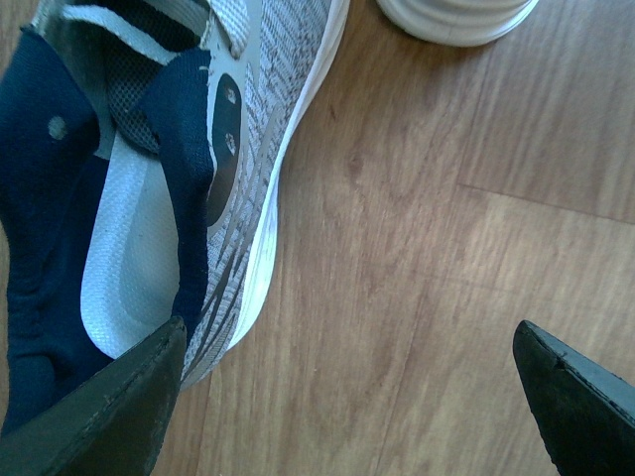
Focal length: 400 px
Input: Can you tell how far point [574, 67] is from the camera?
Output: Somewhere near 0.193 m.
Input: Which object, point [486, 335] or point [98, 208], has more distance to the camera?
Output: Point [486, 335], by depth.
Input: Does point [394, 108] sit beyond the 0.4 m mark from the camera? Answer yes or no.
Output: no
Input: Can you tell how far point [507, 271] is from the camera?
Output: Roughly 0.213 m.
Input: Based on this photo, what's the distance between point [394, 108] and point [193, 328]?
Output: Estimated: 0.142 m.
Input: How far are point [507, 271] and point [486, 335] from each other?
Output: It's about 0.038 m.
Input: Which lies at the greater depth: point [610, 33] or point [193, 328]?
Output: It would be point [610, 33].
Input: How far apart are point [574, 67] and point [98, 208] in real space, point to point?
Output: Approximately 0.227 m.
